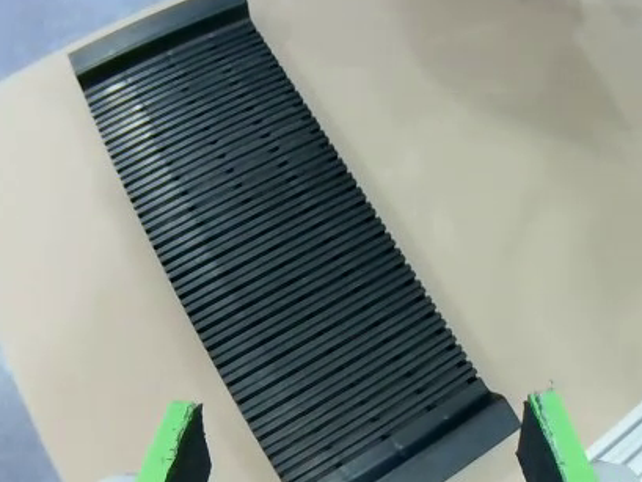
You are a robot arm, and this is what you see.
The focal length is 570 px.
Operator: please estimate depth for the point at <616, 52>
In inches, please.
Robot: About 23.5 inches from the camera.
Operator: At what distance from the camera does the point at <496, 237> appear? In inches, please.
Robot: Maybe 19.9 inches.
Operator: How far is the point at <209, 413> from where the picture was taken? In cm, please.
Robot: Somewhere near 43.4 centimeters.
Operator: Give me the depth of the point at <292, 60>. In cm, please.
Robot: I'd say 55.0 centimeters.
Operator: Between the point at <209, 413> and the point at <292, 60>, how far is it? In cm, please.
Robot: Somewhere around 34.2 centimeters.
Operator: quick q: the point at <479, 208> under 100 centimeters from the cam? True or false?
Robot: True.
